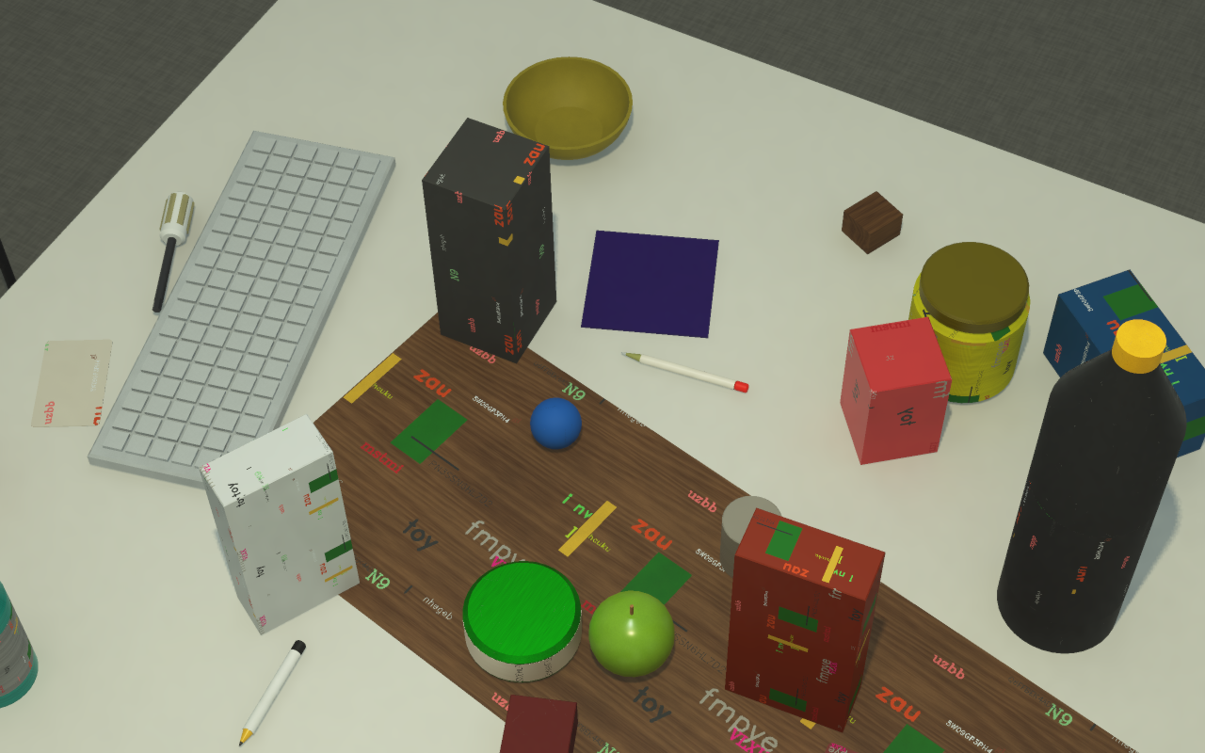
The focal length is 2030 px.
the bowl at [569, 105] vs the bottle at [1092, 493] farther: the bowl
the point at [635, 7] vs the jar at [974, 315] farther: the point at [635, 7]
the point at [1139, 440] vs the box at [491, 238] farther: the box at [491, 238]
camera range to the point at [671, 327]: 1.65 m
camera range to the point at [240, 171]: 1.74 m
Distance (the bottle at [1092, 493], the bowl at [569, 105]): 0.68 m
